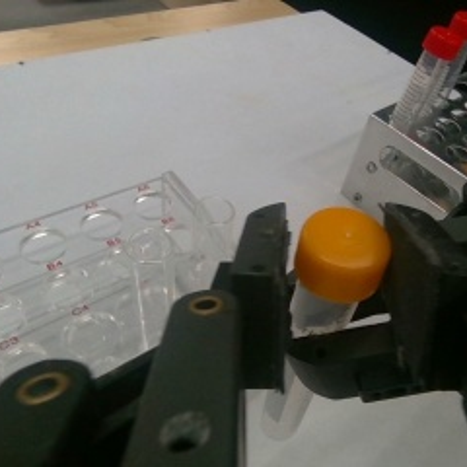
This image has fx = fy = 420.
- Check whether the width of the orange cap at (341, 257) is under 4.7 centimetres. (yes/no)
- Yes
